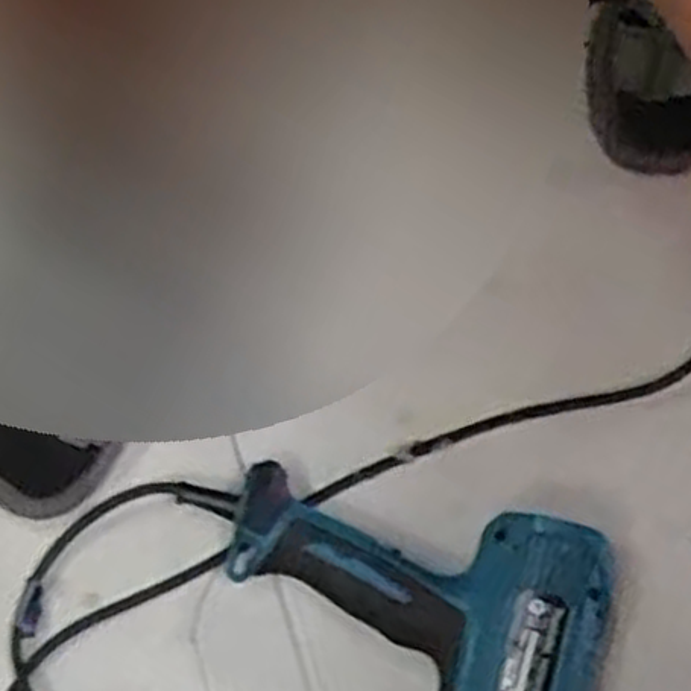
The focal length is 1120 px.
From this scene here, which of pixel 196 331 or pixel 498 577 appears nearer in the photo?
pixel 498 577

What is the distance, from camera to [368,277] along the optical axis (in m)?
0.706

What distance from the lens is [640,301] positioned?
0.651 metres

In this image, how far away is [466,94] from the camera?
719 millimetres

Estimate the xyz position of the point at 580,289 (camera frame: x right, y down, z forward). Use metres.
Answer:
(0.133, -0.030, 0.657)

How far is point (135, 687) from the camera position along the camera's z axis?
597 millimetres

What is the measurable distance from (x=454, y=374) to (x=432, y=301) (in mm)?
78

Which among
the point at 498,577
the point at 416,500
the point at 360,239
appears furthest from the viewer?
the point at 360,239

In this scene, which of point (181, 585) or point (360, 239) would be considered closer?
point (181, 585)

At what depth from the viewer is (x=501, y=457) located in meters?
0.641

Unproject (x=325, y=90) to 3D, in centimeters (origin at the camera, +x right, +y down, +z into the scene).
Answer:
(-1.3, -14.8, 68.1)

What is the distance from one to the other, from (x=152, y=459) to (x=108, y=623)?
95mm

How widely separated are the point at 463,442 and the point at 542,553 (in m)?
0.095

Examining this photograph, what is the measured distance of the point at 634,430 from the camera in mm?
642

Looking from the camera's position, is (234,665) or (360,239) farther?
(360,239)

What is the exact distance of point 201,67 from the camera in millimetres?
634

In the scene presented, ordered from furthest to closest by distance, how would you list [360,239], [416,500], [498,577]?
[360,239] > [416,500] > [498,577]

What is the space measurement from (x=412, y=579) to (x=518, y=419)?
11.4 centimetres

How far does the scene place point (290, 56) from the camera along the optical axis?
0.667m

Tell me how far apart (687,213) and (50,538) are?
399mm

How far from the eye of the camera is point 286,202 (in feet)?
2.217

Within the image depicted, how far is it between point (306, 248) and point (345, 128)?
0.245 ft

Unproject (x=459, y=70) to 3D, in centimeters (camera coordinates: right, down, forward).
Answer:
(6.8, -16.6, 71.5)
